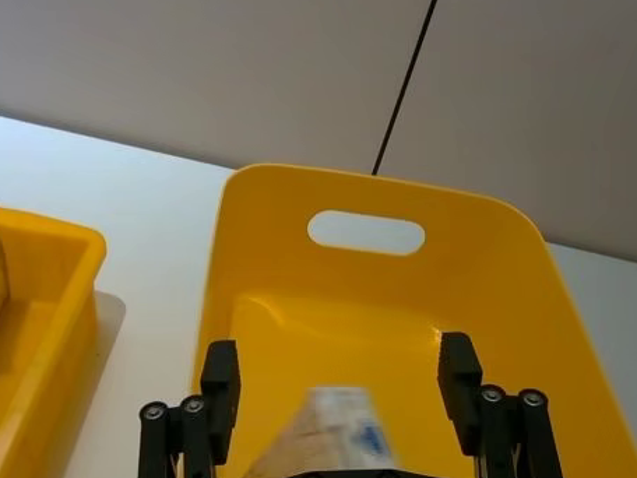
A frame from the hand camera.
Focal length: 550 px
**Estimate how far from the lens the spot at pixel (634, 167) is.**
49.6 centimetres

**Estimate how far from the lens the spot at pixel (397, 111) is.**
48.5 centimetres

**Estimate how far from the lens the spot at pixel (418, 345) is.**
40.9 centimetres

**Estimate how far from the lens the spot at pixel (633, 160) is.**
49.0 centimetres

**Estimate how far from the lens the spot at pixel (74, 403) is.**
32.4 centimetres

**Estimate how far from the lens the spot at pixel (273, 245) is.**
37.4 centimetres

